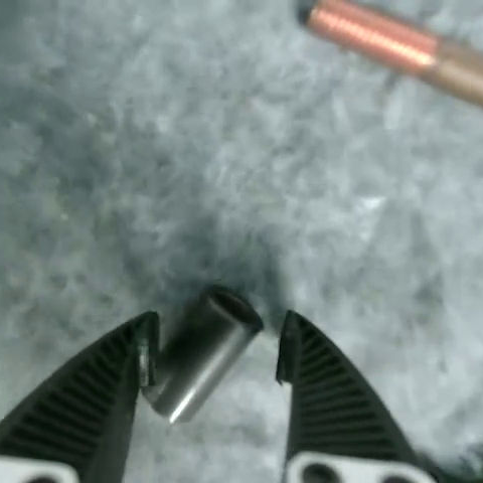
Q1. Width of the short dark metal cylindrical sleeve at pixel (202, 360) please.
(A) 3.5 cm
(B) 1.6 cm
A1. (B) 1.6 cm

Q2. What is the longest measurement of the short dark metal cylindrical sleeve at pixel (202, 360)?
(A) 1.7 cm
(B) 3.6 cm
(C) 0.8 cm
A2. (B) 3.6 cm

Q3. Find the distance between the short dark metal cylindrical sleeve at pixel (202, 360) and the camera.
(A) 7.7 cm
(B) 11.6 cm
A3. (B) 11.6 cm

